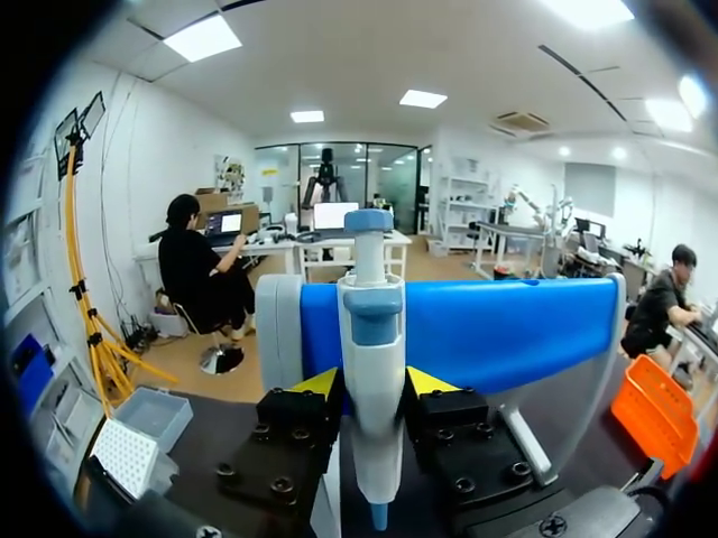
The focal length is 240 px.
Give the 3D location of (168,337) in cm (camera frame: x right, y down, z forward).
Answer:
(-180.7, 51.4, 151.9)

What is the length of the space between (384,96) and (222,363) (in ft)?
12.795

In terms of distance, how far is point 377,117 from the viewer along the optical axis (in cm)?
385.0

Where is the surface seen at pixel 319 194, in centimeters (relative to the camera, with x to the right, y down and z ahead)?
(-66.6, -111.8, 290.2)

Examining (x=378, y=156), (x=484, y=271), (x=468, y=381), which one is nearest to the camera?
(x=468, y=381)

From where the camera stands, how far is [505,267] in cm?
261.7

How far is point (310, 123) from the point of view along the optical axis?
4.126 m

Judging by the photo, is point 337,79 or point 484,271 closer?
point 337,79

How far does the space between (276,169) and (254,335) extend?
4.635 m

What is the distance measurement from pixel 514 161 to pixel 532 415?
5.452 metres

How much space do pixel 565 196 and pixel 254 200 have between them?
7615 mm

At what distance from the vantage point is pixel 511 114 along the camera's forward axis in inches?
99.89

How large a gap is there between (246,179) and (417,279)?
163.62 inches

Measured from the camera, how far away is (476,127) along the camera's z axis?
3.558 meters

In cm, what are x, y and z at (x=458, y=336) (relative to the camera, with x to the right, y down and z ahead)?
(4.5, 2.9, 11.4)

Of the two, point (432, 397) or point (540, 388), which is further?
point (540, 388)

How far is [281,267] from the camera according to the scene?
3.413m

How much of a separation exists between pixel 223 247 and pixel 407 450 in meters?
1.633

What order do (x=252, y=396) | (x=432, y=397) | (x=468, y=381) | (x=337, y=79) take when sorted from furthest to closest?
(x=337, y=79), (x=252, y=396), (x=468, y=381), (x=432, y=397)

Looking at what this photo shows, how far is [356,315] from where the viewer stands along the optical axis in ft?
0.261

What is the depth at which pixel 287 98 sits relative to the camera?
269.7 centimetres

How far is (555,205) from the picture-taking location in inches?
83.60

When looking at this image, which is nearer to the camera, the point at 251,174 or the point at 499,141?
the point at 499,141
